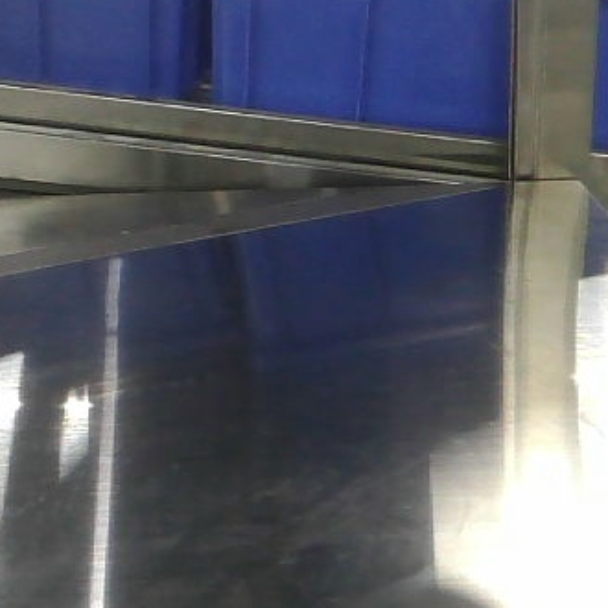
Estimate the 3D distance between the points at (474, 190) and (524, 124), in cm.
8.3
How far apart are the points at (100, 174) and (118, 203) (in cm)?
2.8
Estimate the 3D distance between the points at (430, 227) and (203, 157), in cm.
22.1
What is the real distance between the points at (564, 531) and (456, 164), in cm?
55.0
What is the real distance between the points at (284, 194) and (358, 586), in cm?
53.3
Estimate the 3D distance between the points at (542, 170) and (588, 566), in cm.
52.0
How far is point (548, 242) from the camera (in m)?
0.788
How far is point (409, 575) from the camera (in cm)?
29.6
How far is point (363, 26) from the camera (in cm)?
79.3
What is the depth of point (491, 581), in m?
0.293
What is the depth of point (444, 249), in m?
0.874
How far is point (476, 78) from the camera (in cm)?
81.5
